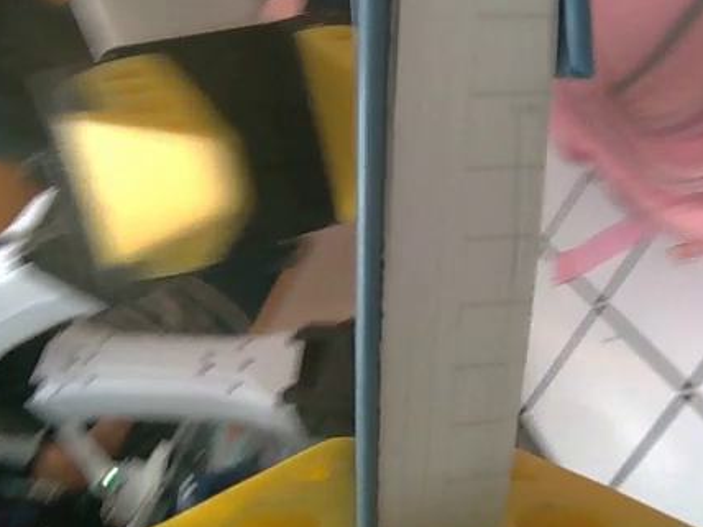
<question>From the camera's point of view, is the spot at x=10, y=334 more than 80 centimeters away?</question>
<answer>no</answer>
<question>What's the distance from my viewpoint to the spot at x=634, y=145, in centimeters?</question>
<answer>~31.6 centimeters</answer>
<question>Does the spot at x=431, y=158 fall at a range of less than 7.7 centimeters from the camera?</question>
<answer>yes</answer>
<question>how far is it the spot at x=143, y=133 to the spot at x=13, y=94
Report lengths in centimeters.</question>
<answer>~14.7 centimeters</answer>
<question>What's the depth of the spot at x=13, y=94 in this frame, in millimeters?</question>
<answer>~244 millimeters</answer>
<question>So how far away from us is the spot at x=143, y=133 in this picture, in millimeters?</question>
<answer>~129 millimeters</answer>
